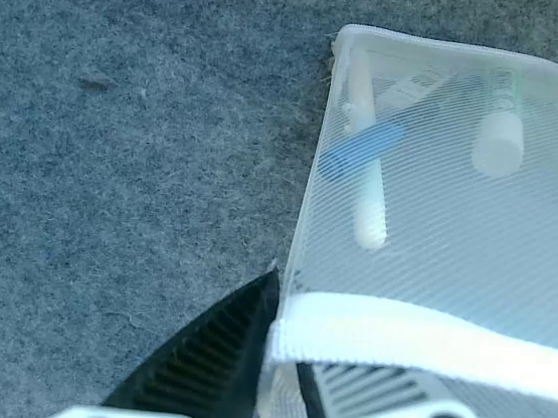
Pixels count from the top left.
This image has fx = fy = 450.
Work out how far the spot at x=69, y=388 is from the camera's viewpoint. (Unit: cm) Close to 27.7 centimetres.
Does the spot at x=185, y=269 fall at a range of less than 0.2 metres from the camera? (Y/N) N.
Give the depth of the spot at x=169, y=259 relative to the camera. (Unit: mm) 276 millimetres.
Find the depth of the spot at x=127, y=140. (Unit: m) The camera is 0.272 metres from the spot at x=127, y=140.
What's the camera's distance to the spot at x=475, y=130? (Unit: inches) Around 10.1 inches.
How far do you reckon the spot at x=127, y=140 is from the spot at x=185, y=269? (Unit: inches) Best guess: 3.3 inches.
